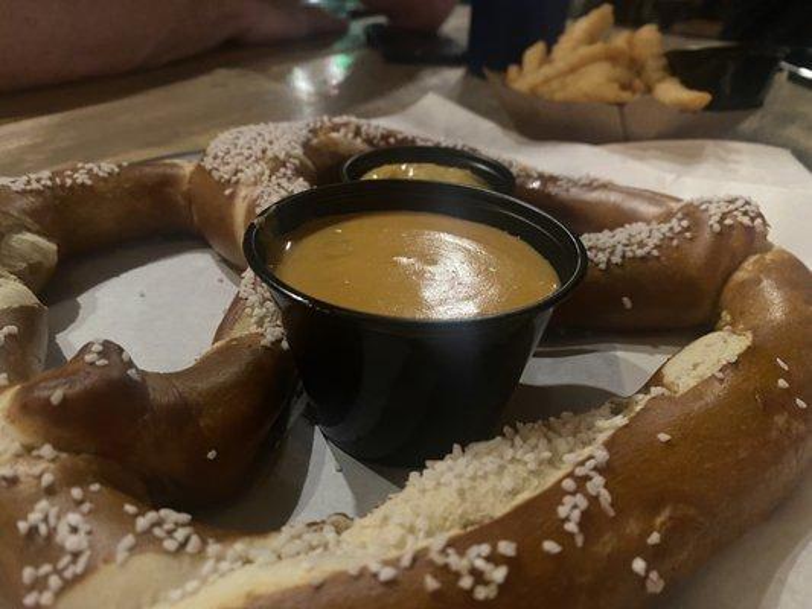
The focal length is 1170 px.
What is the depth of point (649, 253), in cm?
30.1
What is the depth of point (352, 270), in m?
0.25
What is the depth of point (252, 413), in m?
0.25
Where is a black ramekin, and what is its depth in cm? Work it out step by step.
Pixel: (410, 357)
Endpoints: (303, 384), (578, 241)
Span in the image = sqrt((578 - 303)**2 + (384 - 241)**2) = 310 px
Actual span ~ 6.6 cm
Depth = focal length * actual span / span in the image = 1170 * 6.6 / 310 = 24.9 cm
